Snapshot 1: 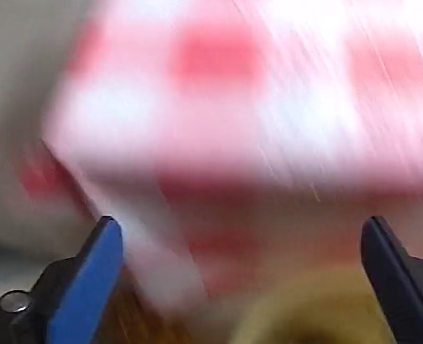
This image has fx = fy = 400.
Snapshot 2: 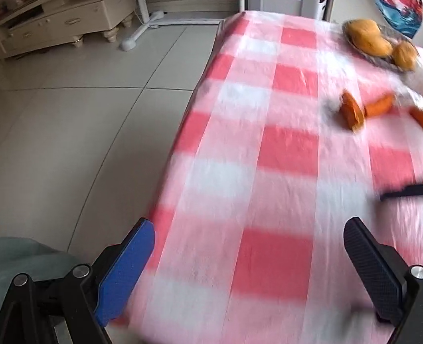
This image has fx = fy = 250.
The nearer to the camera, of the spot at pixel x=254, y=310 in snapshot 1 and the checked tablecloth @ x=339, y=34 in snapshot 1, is the checked tablecloth @ x=339, y=34 in snapshot 1.
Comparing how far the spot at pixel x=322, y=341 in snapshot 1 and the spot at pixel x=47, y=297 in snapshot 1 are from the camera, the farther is the spot at pixel x=322, y=341 in snapshot 1.
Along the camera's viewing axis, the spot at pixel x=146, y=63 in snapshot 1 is 25.0 centimeters out.
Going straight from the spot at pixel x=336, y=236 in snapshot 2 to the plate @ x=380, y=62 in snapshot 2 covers 27.6 centimeters.
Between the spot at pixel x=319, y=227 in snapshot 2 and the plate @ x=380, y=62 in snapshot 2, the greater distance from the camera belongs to the plate @ x=380, y=62 in snapshot 2.
